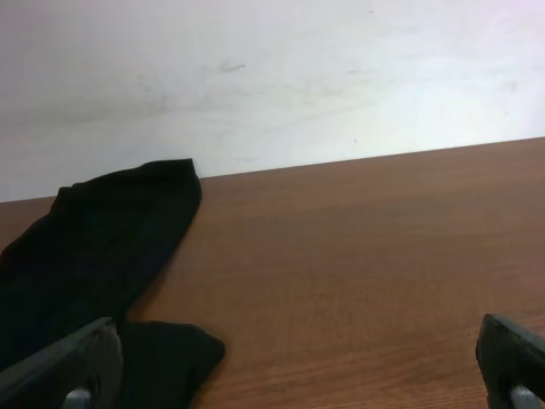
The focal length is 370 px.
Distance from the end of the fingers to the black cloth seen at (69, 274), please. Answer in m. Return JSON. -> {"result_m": 0.398}
